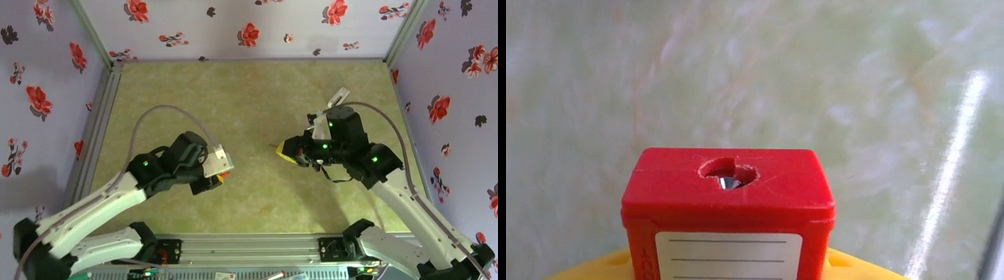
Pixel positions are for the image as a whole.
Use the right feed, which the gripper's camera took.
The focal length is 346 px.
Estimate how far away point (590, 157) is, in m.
0.277
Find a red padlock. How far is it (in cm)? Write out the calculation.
Location: (728, 250)
Opposite edges: (629, 246), (826, 246)
Size in pixels = 826 - 629 = 197 px
True size ≈ 3.7 cm
Distance = focal length × true size / size in pixels = 346 × 3.7 / 197 = 6.5 cm
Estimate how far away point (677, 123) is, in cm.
26.8
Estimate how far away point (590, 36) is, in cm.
29.6
